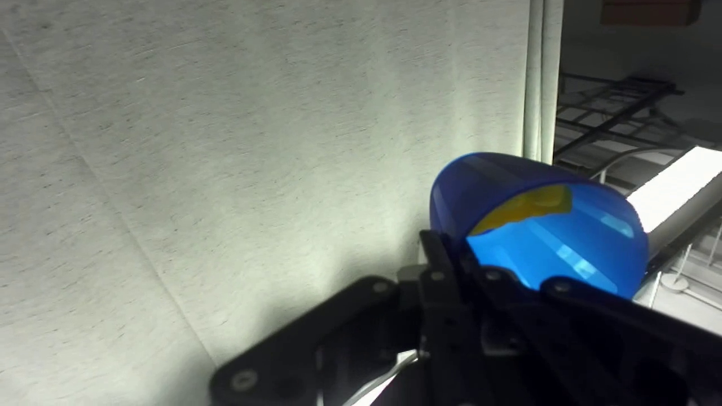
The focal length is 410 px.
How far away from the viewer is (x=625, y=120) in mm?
2856

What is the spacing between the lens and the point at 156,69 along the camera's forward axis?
91.9 cm

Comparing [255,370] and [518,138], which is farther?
[518,138]

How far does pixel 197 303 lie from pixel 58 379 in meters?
0.346

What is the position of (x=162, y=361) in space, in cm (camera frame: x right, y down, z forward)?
(-54.7, 43.1, 113.2)

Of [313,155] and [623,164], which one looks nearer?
[313,155]

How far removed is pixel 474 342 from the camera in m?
0.091

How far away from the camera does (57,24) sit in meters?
0.814

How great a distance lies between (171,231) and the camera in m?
1.035

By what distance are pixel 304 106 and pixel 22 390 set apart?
0.958m

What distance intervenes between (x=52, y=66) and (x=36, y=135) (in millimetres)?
146

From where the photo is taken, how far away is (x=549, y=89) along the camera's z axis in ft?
5.750

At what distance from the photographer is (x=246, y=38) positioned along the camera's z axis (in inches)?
38.66

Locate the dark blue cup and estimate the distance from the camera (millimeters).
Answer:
(586, 237), 178 millimeters

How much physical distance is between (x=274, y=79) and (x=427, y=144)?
585 mm

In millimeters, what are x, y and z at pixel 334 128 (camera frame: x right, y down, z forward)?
(-82, -215, 1183)

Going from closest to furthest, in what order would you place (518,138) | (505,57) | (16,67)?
1. (16,67)
2. (505,57)
3. (518,138)

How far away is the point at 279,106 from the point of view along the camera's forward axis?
1.077 metres
